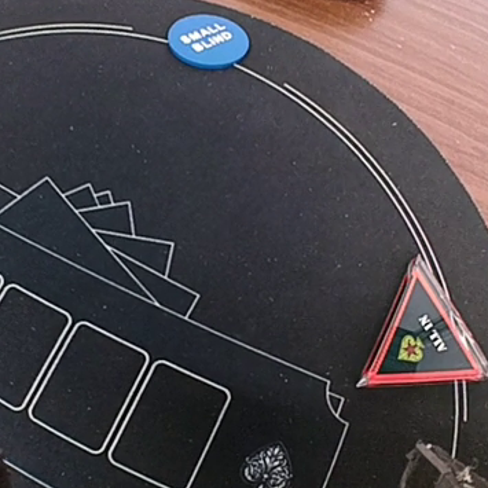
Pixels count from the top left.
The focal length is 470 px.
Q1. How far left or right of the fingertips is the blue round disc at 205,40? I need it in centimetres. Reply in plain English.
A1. Roughly 0.2 centimetres to the left for the blue round disc at 205,40.

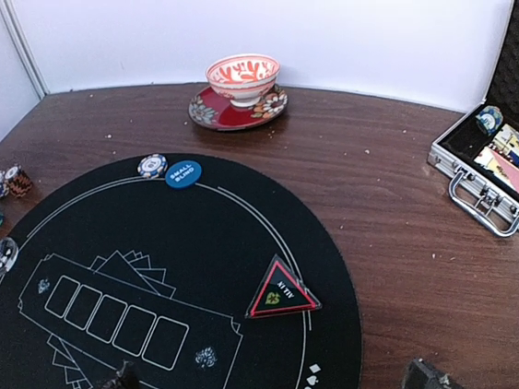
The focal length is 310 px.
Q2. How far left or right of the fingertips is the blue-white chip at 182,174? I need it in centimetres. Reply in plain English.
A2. Roughly 11.4 centimetres to the left for the blue-white chip at 182,174.

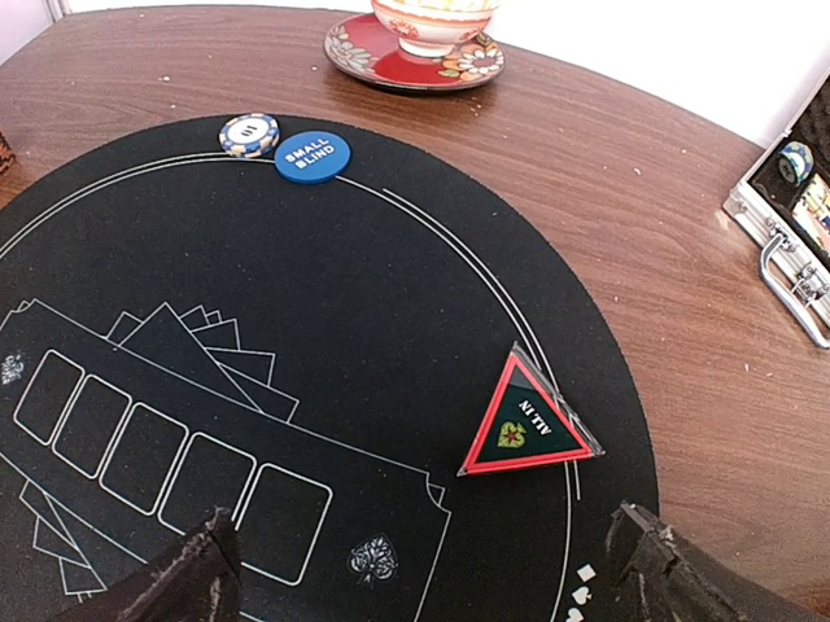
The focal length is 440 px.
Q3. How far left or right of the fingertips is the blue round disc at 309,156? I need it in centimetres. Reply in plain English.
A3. Roughly 7.4 centimetres to the left for the blue round disc at 309,156.

